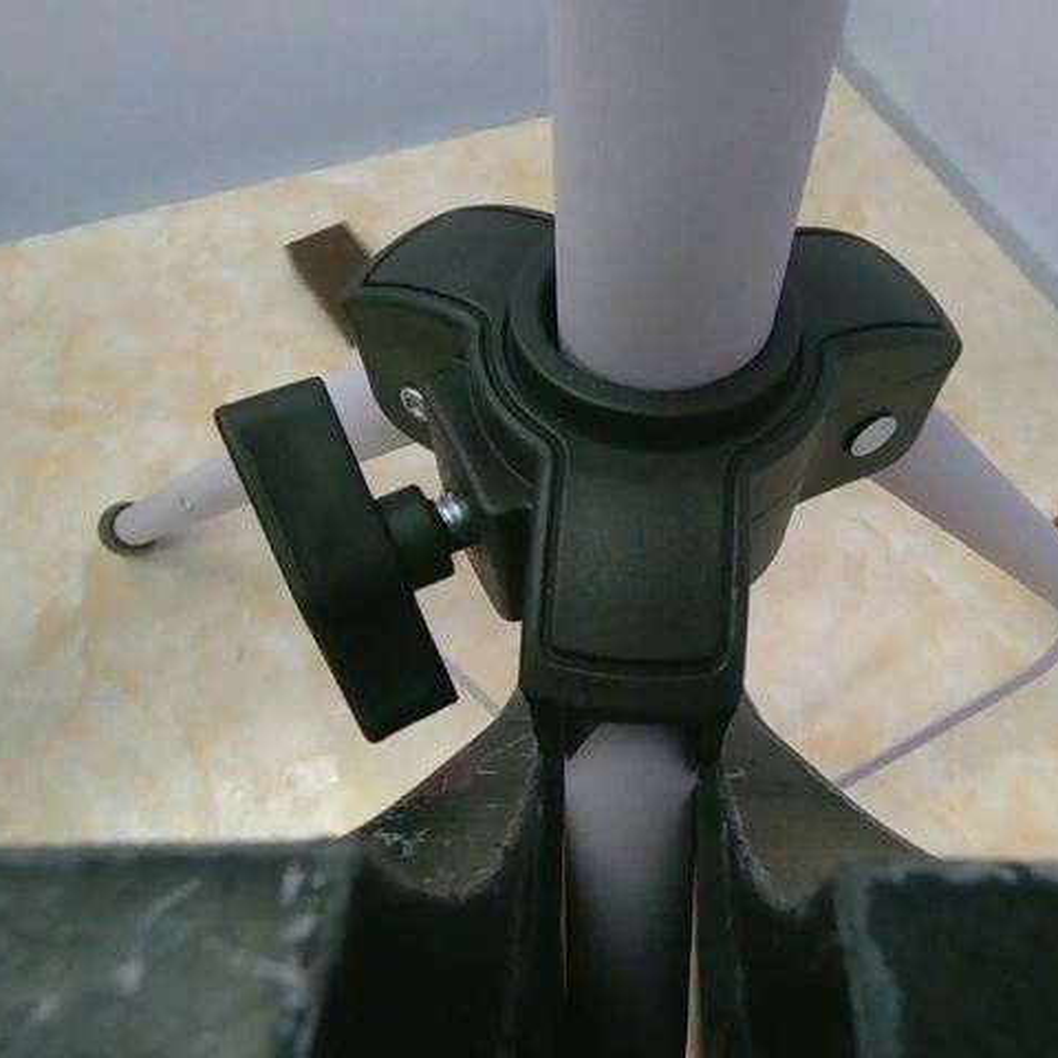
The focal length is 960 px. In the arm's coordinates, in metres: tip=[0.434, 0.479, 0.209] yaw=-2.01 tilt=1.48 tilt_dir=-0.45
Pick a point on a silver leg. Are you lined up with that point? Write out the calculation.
Silver leg: at (206, 494)
Spot straight below the gripper: (590, 932)
Offset right in the picture ≈ -0.140 m
Offset up in the picture ≈ 0.130 m
Picture right, in the arm's axes = (cos(yaw), sin(yaw)) = (cos(-2.01), sin(-2.01)) = (-0.425, -0.905)
Picture up, in the arm's axes = (-sin(yaw), cos(yaw)) = (0.905, -0.425)
Move = offset right × picture right + offset up × picture up = -0.140 × (-0.425, -0.905) + 0.130 × (0.905, -0.425) = (0.177, 0.071) m
New position = tip + move = (0.434, 0.479) + (0.177, 0.071) = (0.611, 0.550) m
Distance to move = √(0.177² + 0.071²) = 0.191 m
Lined up (within 0.02 m)? 0.191 ≥ 0.02, so no
